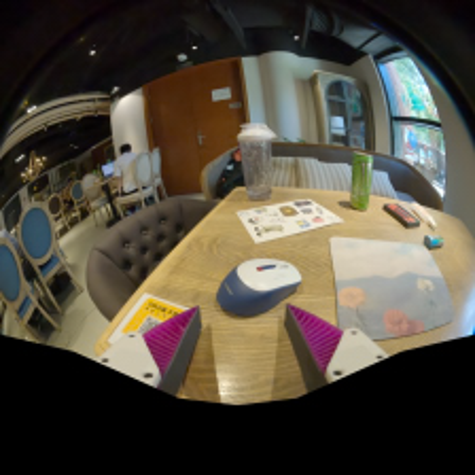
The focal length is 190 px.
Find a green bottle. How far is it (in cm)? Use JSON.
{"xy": [361, 174], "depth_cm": 37.0}
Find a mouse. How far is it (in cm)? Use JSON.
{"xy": [253, 287], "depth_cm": 20.5}
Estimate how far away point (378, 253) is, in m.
0.260
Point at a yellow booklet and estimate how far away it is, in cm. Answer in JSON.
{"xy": [149, 310], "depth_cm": 22.2}
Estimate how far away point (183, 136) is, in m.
2.821
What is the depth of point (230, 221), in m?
0.431
